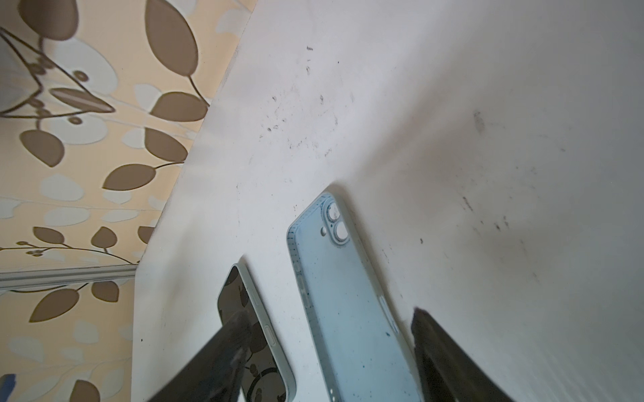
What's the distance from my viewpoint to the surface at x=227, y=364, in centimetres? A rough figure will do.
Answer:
About 8 centimetres.
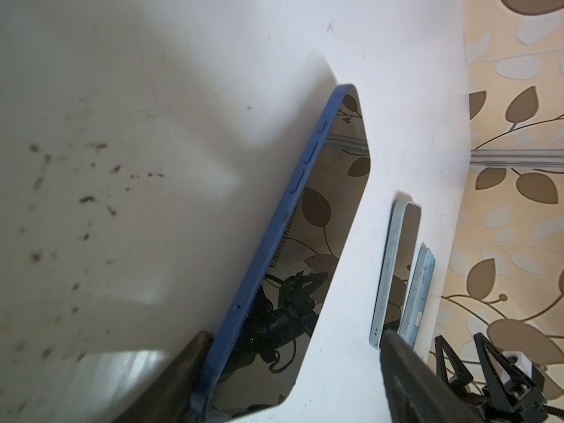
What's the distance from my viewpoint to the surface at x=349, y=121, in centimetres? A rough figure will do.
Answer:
About 13 centimetres.
